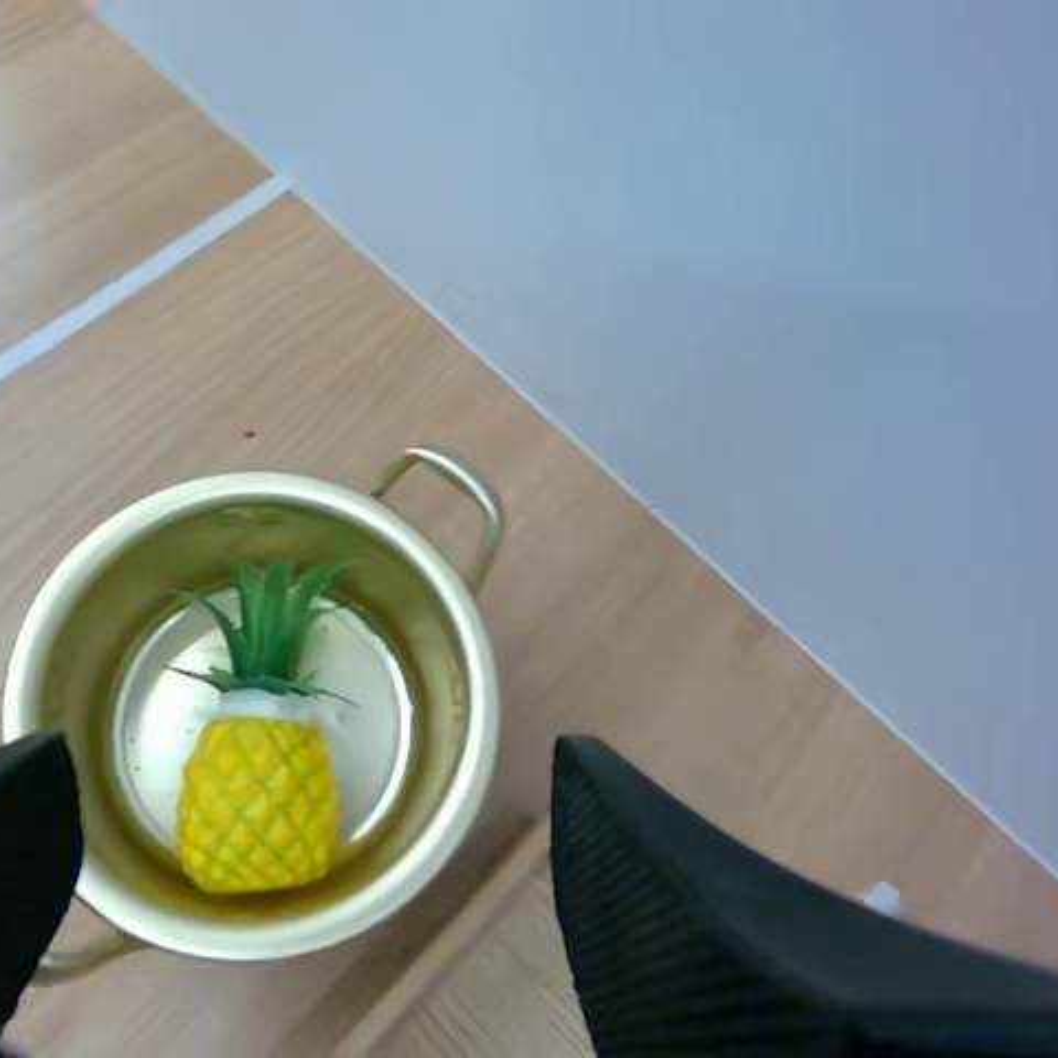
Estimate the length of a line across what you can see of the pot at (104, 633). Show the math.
Actual size ≈ 16.3 cm
Edges: (232, 475), (297, 953)
Size in the image = sqrt((297 - 232)^2 + (953 - 475)^2) = 482 px
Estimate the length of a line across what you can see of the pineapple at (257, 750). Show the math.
Actual size ≈ 11.6 cm
Edges: (256, 891), (259, 570)
Size in the image = sqrt((259 - 256)^2 + (891 - 570)^2) = 321 px
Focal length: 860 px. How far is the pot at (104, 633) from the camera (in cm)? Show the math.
Depth = focal length * actual size / size in the image = 860 * 16.3 / 482 = 29.1 cm
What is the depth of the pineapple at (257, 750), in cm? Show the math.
Depth = focal length * actual size / size in the image = 860 * 11.6 / 321 = 31.1 cm
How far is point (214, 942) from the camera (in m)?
0.256
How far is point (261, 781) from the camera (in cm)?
29.0
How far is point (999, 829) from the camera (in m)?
0.374
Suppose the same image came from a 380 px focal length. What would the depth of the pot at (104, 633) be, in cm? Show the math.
Depth = focal length * actual size / size in the image = 380 * 16.3 / 482 = 12.9 cm
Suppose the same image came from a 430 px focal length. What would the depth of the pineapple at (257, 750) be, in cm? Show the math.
Depth = focal length * actual size / size in the image = 430 * 11.6 / 321 = 15.5 cm
